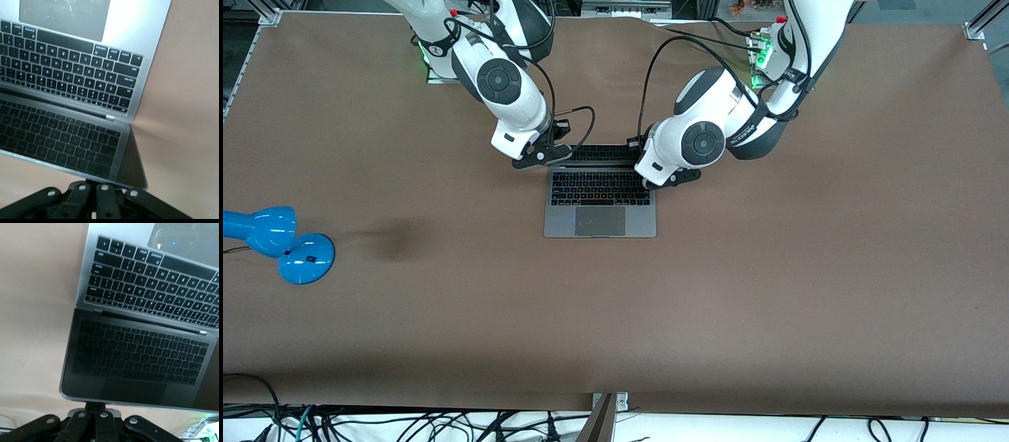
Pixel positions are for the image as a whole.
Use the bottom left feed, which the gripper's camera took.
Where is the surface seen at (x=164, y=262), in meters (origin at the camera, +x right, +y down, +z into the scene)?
(0.083, -0.106, 0.269)

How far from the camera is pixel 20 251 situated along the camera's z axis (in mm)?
250

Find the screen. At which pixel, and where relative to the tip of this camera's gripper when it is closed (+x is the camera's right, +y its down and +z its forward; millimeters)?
(132, 359), offset (42, -29, 67)

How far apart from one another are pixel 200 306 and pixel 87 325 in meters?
0.210

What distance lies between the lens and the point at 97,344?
23.8 cm

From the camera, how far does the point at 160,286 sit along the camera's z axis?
0.292m

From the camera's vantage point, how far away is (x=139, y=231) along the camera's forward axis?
240 mm

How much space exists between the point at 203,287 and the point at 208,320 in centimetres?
7.8

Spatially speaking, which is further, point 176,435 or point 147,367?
point 176,435

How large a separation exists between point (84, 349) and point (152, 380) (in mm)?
90

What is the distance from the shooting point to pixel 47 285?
28.3 centimetres

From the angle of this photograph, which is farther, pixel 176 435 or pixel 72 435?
pixel 176 435

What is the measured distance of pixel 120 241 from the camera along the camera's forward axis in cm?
24.7

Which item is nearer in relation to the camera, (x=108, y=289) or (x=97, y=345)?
(x=97, y=345)

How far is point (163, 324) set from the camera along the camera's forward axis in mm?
342

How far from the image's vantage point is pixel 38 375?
1.357 feet

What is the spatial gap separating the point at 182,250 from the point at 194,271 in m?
0.042

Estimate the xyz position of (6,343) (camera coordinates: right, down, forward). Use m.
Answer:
(-0.206, 0.022, 0.349)
